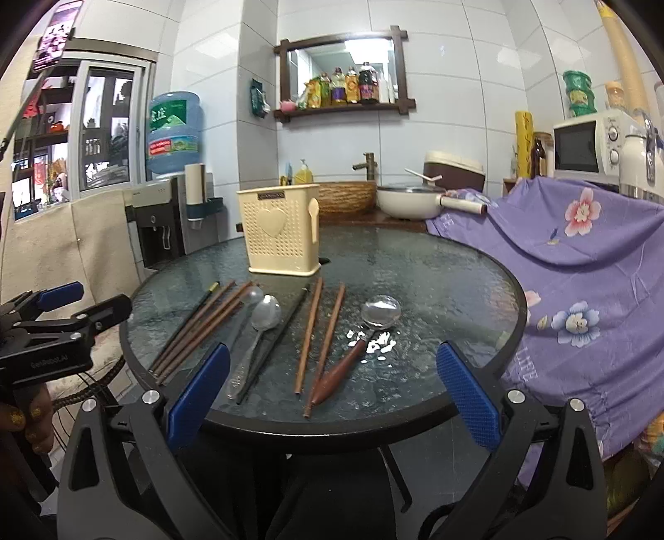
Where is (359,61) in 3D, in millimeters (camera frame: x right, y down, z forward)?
(153, -1155, 1082)

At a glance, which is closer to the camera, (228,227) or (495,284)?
(495,284)

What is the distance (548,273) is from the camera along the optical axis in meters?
0.517

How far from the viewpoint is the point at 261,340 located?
10.66 inches

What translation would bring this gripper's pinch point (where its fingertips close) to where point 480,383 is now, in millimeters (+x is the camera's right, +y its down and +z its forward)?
(52, 5, -56)

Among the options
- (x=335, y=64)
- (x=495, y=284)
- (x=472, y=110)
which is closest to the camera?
(x=495, y=284)

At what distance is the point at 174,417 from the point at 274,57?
172.5cm

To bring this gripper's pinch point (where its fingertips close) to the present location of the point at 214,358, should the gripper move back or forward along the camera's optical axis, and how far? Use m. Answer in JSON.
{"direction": "back", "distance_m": 0.036}

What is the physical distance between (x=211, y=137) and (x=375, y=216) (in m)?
0.865

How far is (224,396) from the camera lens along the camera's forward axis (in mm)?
189

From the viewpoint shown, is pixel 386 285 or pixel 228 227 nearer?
pixel 386 285

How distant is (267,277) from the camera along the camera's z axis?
458mm

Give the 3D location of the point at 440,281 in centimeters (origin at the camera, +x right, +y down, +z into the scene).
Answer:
(18.4, 2.3, 41.0)

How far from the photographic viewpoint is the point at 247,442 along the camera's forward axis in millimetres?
156

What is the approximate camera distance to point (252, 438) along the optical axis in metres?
0.155

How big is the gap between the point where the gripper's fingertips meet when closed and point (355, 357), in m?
0.114

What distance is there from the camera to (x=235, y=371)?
21.9 centimetres

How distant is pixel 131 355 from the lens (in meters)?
0.221

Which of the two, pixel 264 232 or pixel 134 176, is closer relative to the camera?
pixel 264 232

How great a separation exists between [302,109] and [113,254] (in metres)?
1.192

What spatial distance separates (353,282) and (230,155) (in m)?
0.961

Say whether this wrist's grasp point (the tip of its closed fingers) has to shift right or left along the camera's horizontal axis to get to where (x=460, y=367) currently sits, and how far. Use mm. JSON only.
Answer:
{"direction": "right", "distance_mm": 49}

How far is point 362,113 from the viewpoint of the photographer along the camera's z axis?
1.192 m

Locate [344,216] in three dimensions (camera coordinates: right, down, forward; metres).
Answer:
(0.050, -0.209, 1.024)

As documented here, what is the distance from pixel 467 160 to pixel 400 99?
47.2 centimetres

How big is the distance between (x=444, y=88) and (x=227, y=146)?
115.5 cm

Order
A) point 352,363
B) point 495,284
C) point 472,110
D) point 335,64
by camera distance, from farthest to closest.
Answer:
1. point 335,64
2. point 472,110
3. point 495,284
4. point 352,363
